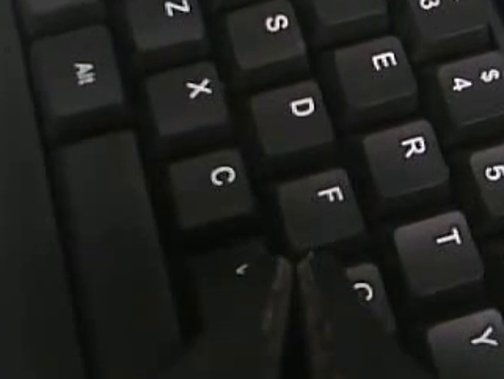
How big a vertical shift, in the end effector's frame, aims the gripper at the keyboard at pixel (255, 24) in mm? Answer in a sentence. Shift 39 mm up to line up.
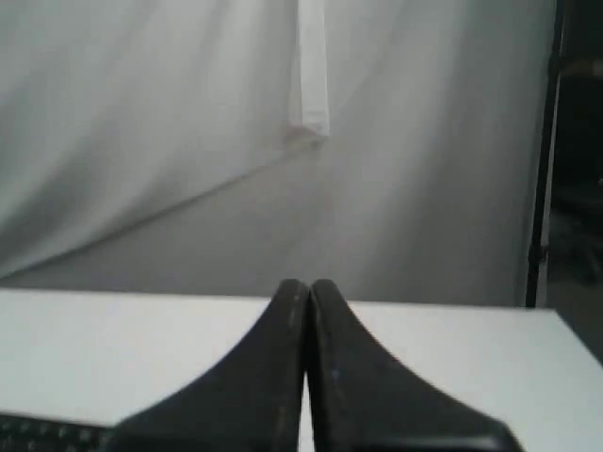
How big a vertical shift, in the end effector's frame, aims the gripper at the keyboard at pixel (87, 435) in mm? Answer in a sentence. Shift 246 mm down to line up.
